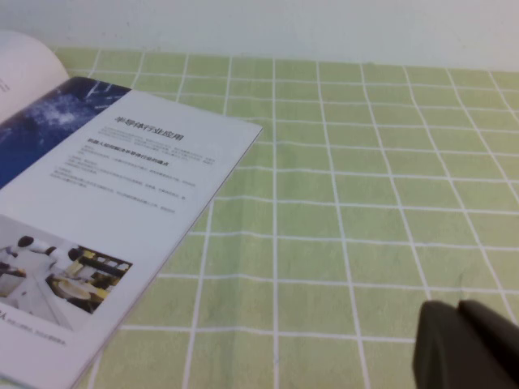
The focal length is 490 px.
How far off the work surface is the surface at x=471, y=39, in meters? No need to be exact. 0.04 m
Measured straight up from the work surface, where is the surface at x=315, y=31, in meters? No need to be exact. 0.03 m
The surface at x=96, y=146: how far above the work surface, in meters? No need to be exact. 0.00 m
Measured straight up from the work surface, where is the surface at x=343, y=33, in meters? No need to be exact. 0.03 m
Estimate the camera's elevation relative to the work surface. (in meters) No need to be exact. 0.24 m
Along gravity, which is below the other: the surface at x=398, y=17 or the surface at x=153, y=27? the surface at x=153, y=27
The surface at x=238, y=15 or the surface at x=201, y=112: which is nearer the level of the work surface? the surface at x=201, y=112
